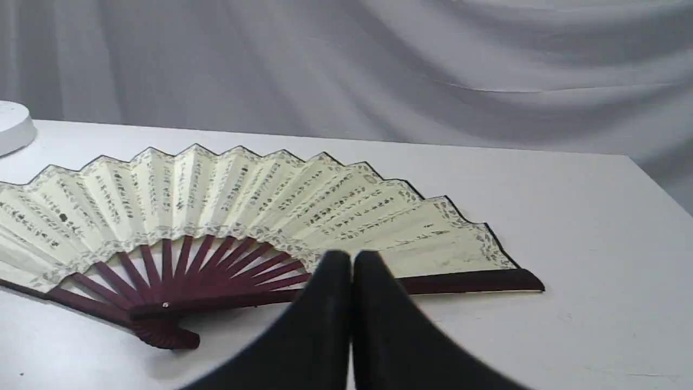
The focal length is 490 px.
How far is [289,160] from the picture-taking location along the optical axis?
620 mm

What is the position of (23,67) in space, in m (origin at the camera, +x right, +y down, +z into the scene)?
(-0.819, -0.244, 1.231)

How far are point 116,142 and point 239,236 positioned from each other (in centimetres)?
29.3

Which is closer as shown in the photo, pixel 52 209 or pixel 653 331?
pixel 653 331

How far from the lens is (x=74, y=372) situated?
0.34 m

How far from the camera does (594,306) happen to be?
41.6 cm

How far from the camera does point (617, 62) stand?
1.09 meters

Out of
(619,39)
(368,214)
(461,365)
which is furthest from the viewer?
(619,39)

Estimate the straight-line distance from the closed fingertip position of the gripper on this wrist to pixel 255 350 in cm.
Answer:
5.1

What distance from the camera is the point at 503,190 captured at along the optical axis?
58.4 cm

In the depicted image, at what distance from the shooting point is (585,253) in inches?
18.96

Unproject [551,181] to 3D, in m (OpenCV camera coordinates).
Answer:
(0.245, 0.019, 0.609)

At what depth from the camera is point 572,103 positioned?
114.5cm

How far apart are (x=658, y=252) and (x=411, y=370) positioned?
0.52m

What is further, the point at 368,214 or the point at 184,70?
the point at 184,70

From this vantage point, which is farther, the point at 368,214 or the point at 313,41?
the point at 313,41

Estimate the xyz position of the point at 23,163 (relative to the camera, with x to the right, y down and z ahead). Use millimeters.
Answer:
(-393, -3, 591)

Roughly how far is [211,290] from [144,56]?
953 mm

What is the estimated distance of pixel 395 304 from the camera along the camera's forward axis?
0.09 meters

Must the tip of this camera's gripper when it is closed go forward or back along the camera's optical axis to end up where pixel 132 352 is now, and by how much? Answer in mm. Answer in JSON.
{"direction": "forward", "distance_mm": 231}

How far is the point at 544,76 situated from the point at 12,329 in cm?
106.4

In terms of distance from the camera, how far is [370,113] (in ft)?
3.93

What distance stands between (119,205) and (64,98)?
933mm

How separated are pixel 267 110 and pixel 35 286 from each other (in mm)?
851

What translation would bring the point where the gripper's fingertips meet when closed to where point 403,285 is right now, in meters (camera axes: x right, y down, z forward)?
(0.043, 0.071, 0.297)

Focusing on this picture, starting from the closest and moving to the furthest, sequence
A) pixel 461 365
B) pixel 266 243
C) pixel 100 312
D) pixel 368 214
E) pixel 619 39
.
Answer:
pixel 461 365 → pixel 100 312 → pixel 266 243 → pixel 368 214 → pixel 619 39

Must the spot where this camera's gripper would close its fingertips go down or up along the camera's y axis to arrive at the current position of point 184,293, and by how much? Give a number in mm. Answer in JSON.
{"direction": "down", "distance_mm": 70}
